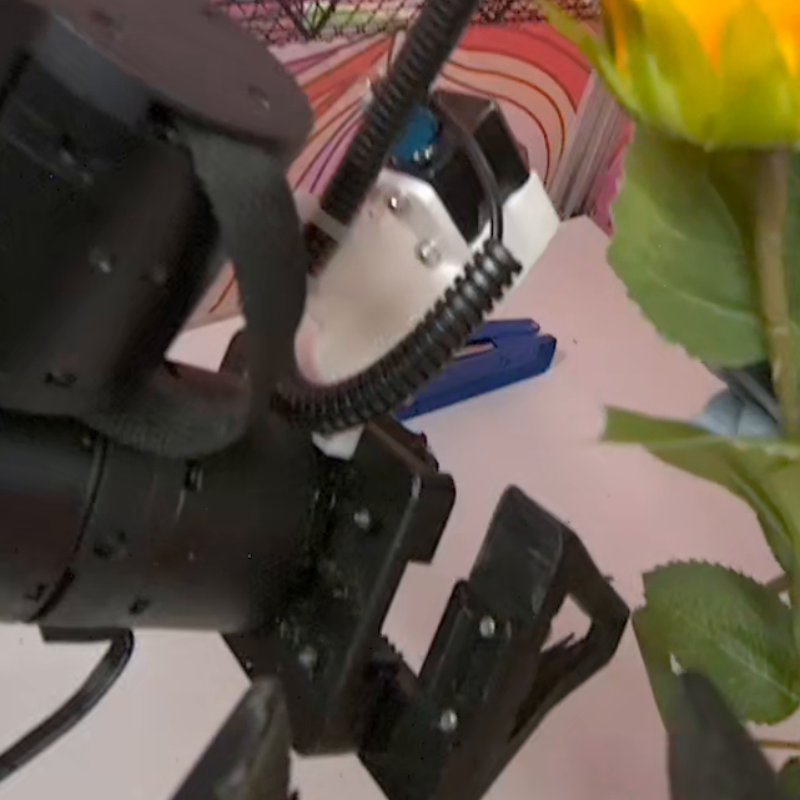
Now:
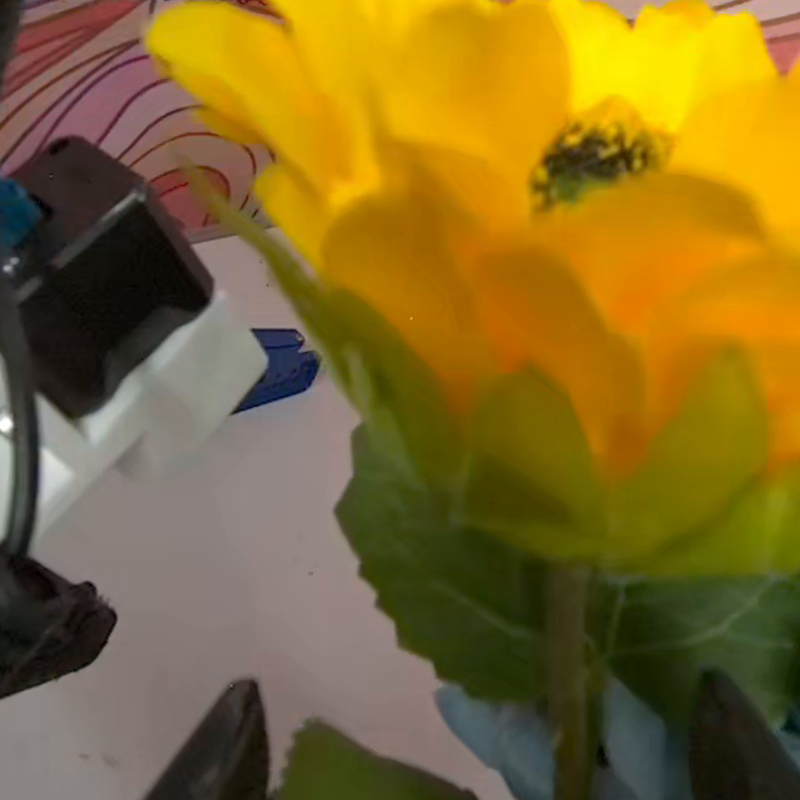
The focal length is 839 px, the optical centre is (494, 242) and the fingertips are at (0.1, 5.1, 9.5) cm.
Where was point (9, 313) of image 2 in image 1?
[430, 176]
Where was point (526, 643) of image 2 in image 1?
[745, 322]
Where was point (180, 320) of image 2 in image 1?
[513, 189]
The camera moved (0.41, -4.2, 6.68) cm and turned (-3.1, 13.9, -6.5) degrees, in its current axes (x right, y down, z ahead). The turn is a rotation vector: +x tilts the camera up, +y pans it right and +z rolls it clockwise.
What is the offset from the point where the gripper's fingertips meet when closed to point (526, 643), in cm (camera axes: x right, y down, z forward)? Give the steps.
In image 1: (745, 322)
Lens distortion: small
With the camera's turn undone = (745, 322) rotated by (3.1, -13.9, 6.5) degrees = (527, 289)
Shift in y = 289 - 643 = -354 px
Pixels from centre = 289 - 242 = 47 px
Depth = (focal length * move down - pixels from centre * move ahead) / shift = (839 * (-4.2) - 47 * 6.68) / (-354) = (-3523.8 - 313.96) / (-354) = -3837.76 / (-354) = 10.8 cm
Right of the camera: about 0.4 cm
Down from the camera: about 4.8 cm
Offset = (right, down, depth) - fingertips = (0.4, 4.8, 10.8) - (0.1, 5.1, 9.5) = (0.3, -0.3, 1.3) cm
Between the fingers? maybe
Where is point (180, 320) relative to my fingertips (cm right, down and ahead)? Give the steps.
In image 1: (513, 189)
Lens distortion: small
With the camera's turn undone = (513, 189) rotated by (3.1, -13.9, 6.5) degrees = (315, 132)
Shift in y = 132 - 320 = -188 px
Pixels from centre = 132 - 242 = -110 px
Depth = (focal length * move down - pixels from centre * move ahead) / shift = (839 * (-4.2) - (-110) * 6.68) / (-188) = (-3523.8 - (-734.8)) / (-188) = -2789 / (-188) = 14.8 cm
Right of the camera = (x - centre x) * depth / focal length = (180 - 494) * 14.8 / 839 = -5.5 cm
Down from the camera = (y - centre y) * depth / focal length = (320 - 242) * 14.8 / 839 = 1.4 cm
Offset = (right, down, depth) - fingertips = (-5.5, 1.4, 14.8) - (0.1, 5.1, 9.5) = (-5.6, -3.7, 5.3) cm
Between the fingers? no
